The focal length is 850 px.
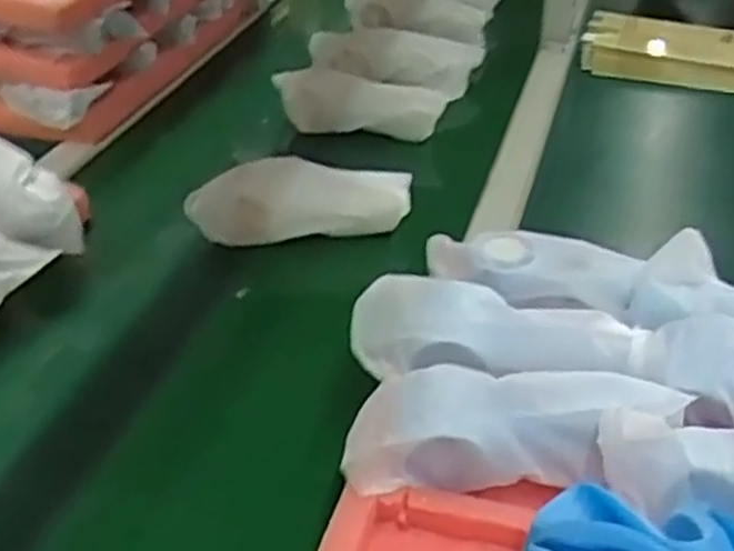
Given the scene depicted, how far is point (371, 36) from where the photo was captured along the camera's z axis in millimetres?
976

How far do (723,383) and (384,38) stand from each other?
60.4 cm

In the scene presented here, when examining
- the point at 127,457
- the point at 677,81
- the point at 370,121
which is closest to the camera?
the point at 127,457

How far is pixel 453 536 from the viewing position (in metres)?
0.49

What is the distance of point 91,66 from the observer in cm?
88.7

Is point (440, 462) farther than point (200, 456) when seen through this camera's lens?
No

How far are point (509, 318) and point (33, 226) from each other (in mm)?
397

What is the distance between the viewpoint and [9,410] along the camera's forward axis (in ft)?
2.24

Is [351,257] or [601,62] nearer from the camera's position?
[351,257]

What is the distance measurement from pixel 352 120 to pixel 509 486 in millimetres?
516

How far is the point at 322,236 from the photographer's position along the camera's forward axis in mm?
764

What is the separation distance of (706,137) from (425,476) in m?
0.79

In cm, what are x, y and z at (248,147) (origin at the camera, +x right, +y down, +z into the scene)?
(-16.0, -17.3, 116.4)

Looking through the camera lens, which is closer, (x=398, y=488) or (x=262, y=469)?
(x=398, y=488)

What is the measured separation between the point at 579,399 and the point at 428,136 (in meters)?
0.48

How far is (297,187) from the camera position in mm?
729

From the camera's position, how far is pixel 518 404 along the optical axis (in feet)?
1.62

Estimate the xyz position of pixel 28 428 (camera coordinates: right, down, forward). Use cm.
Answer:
(-26.6, 12.0, 68.8)

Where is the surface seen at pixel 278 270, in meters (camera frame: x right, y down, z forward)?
(-0.081, -0.005, 0.785)

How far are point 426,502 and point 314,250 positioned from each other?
335mm

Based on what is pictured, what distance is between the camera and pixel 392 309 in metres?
0.57

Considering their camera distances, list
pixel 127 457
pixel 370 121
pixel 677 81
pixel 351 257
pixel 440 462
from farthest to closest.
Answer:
1. pixel 677 81
2. pixel 370 121
3. pixel 351 257
4. pixel 127 457
5. pixel 440 462

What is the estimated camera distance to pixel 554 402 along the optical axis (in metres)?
0.49
